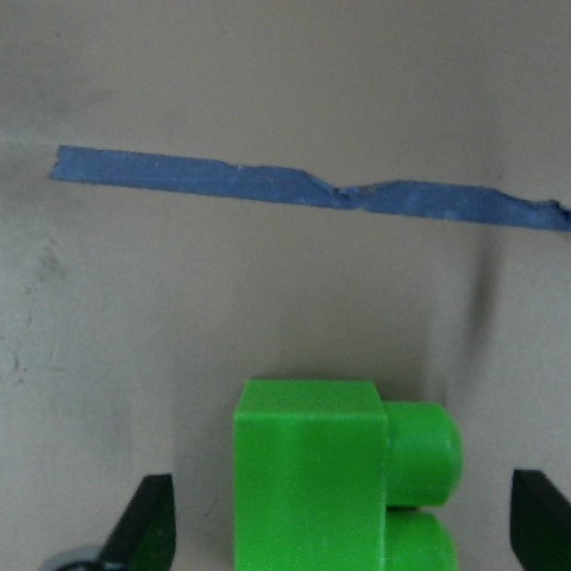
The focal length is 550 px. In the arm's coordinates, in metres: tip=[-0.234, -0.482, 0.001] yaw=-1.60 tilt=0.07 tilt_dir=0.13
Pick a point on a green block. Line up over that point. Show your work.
Green block: at (328, 455)
Going straight down, the gripper lands at: (339, 486)
Gap right in the image ≈ -0.004 m
Gap up in the image ≈ 0.019 m
Image right, in the arm's axes = (cos(yaw), sin(yaw)) = (cos(-1.60), sin(-1.60)) = (-0.029, -1.000)
Image up, in the arm's axes = (-sin(yaw), cos(yaw)) = (1.000, -0.029)
Move = gap right × image right + gap up × image up = -0.004 × (-0.029, -1.000) + 0.019 × (1.000, -0.029) = (0.019, 0.003) m
New position = tip + move = (-0.234, -0.482) + (0.019, 0.003) = (-0.215, -0.479) m
Length of the move = √(0.019² + 0.003²) = 0.019 m
Lined up before moving (within 0.02 m)? 0.019 < 0.02, so yes
